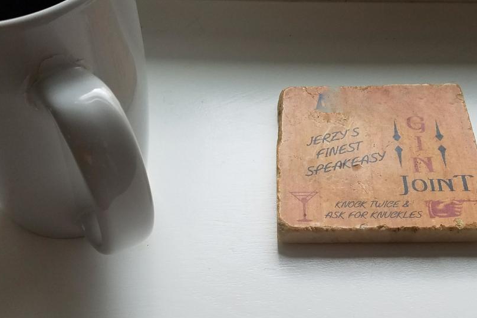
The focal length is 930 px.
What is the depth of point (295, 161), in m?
0.46
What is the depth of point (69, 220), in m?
0.42
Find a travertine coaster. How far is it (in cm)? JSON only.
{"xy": [380, 166], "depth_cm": 45.3}
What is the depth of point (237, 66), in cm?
52.7
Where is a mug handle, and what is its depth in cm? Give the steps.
Pixel: (100, 156)
Edges: (68, 68), (134, 243)
Size in pixels = √((134 − 68)² + (243 − 68)²) = 187 px
Physical size ≈ 7.0 cm
Distance = focal length × physical size / size in pixels = 930 × 7.0 / 187 = 34.8 cm
